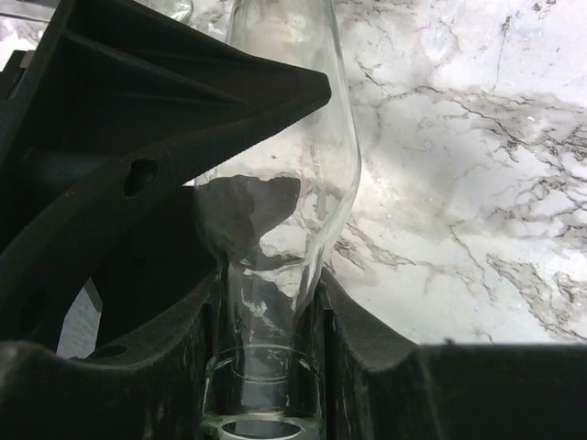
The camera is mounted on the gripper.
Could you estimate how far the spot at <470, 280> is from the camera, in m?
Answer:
It's roughly 0.283 m from the lens.
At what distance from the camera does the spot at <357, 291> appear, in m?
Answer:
Roughly 0.332 m.
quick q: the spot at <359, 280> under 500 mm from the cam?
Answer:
Yes
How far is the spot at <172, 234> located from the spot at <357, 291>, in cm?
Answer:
Somewhere around 20.6 cm.
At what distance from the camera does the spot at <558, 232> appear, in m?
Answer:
That's 0.250 m.
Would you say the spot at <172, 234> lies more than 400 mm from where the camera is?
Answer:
No
